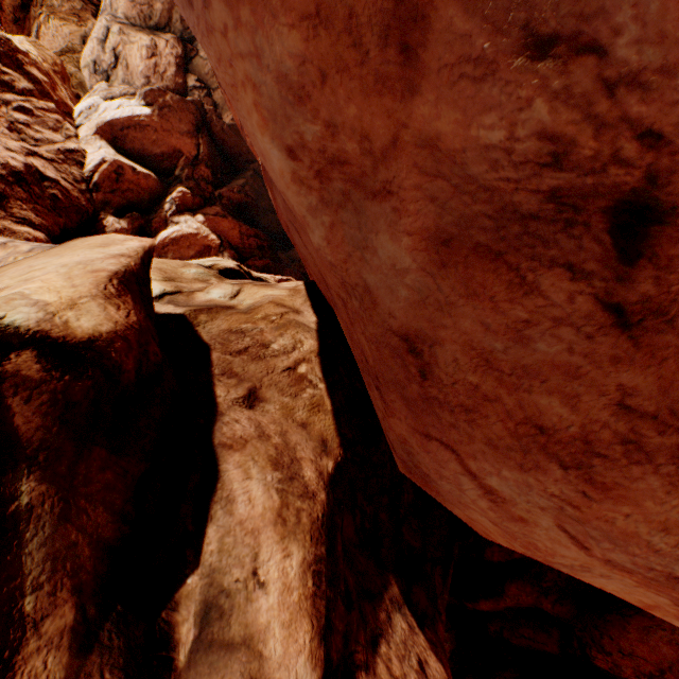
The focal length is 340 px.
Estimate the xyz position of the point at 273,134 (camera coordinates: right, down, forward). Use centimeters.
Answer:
(-66, -203, 336)

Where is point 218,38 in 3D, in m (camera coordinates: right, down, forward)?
(-1.10, -2.72, 3.07)

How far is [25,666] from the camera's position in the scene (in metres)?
2.78

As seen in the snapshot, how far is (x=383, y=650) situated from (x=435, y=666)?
1.61m

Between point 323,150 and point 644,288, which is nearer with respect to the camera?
point 644,288

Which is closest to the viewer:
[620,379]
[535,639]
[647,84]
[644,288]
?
[647,84]

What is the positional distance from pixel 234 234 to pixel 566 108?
20346 mm

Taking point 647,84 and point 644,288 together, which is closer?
point 647,84

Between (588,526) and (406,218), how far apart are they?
11.1 ft

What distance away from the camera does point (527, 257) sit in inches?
108

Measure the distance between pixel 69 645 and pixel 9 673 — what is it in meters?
0.39

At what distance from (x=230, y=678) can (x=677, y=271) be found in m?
5.51

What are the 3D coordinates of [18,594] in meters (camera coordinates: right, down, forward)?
(-2.77, 2.20, 2.93)

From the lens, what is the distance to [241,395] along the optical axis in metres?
6.33

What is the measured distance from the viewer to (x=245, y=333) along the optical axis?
6973mm

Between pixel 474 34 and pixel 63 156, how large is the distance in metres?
22.7

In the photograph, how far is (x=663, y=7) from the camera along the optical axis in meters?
1.66

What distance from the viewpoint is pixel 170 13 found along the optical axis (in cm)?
2531

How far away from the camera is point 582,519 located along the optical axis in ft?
10.6

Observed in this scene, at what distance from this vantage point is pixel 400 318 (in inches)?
145

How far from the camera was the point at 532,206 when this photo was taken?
8.16 ft

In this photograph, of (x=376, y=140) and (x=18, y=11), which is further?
(x=18, y=11)

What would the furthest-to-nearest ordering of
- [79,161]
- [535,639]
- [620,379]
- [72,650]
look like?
[79,161], [535,639], [72,650], [620,379]
